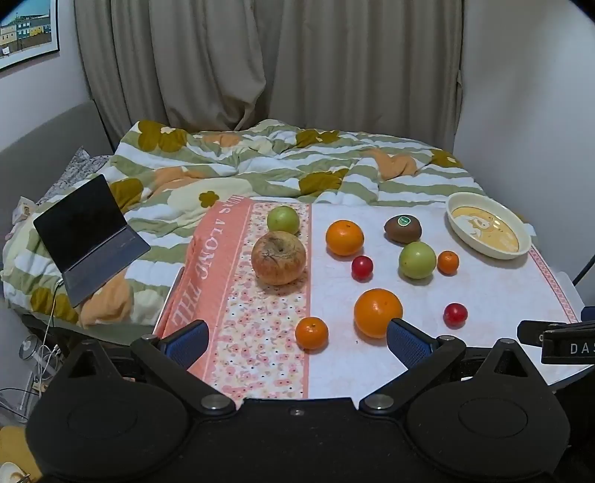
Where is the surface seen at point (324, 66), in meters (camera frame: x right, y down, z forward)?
(0.147, -1.030, 1.218)

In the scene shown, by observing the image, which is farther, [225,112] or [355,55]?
[225,112]

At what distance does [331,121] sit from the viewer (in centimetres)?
145.8

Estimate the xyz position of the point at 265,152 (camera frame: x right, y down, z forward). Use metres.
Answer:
(-0.137, -0.462, 1.140)

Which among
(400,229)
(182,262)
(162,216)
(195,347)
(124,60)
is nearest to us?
(195,347)

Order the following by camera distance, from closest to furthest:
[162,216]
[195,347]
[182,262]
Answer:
[195,347] → [182,262] → [162,216]

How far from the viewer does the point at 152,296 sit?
2.027ft

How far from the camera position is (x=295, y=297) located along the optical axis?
1.189 ft

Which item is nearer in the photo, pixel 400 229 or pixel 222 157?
pixel 400 229

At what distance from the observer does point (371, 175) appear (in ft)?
3.031

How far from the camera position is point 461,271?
389 millimetres

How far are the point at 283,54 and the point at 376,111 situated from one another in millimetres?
615

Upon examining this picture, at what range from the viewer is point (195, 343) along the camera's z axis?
0.398ft

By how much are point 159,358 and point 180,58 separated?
5.091ft

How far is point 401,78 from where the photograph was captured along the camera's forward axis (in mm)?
1224

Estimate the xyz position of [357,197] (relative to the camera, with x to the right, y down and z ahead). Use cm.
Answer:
(18.0, -18.4, 80.4)

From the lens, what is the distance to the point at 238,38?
3.302 feet

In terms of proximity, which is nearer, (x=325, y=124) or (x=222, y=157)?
(x=222, y=157)

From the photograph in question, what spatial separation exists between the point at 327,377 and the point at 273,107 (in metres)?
1.469

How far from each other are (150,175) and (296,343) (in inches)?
36.49

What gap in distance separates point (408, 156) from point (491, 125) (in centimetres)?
50.5

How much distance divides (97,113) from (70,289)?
1223 mm

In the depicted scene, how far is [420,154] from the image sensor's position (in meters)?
1.106
